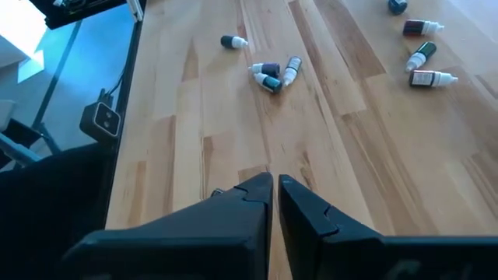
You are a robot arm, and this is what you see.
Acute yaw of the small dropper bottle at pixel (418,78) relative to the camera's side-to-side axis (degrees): 13 degrees
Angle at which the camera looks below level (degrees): 56 degrees
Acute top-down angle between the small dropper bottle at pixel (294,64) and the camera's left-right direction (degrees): 61 degrees
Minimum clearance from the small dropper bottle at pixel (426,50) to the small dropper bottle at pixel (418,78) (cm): 1.3 cm
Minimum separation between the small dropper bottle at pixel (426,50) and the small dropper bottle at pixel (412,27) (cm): 3.1 cm
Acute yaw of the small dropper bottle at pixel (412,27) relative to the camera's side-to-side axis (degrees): 26 degrees
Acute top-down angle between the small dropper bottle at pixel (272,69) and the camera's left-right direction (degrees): 21 degrees
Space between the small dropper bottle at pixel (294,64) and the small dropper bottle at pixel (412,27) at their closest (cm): 15.2 cm
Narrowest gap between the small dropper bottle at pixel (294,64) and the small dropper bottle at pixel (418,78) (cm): 14.1 cm
